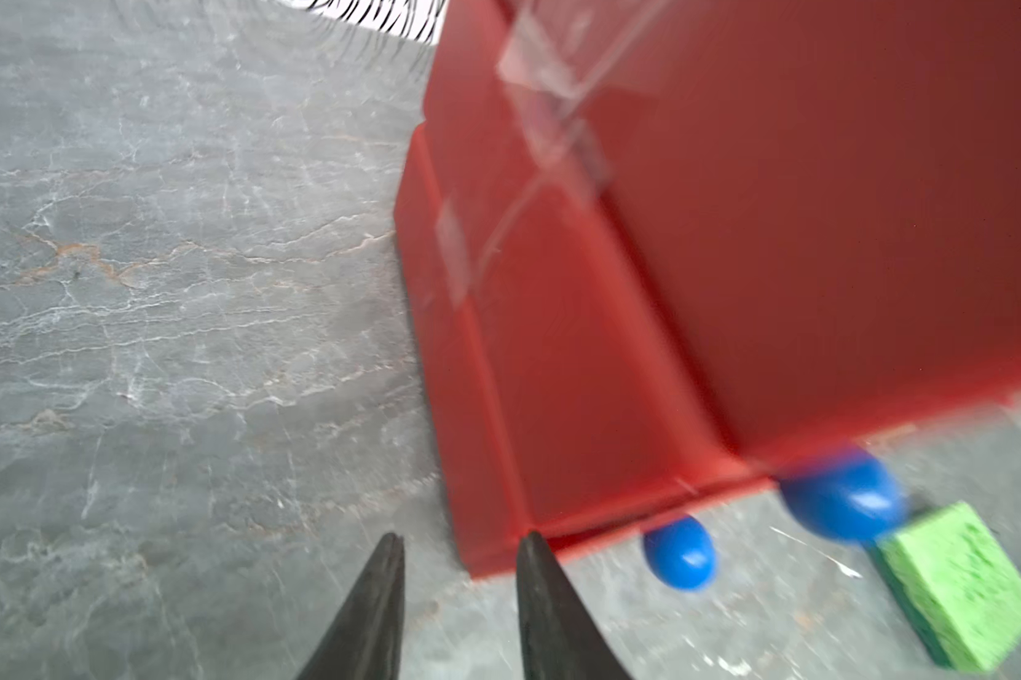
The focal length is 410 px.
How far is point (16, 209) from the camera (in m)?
0.206
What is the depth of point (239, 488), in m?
0.178
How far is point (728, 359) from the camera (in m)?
0.078
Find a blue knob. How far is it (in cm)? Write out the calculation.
Position in the image: (678, 548)
Edges: (651, 569), (712, 544)
Span in the image = sqrt((712 - 651)**2 + (569 - 544)**2) = 66 px
Physical span ~ 2.8 cm
Depth = focal length * physical span / span in the image = 410 * 2.8 / 66 = 17.4 cm
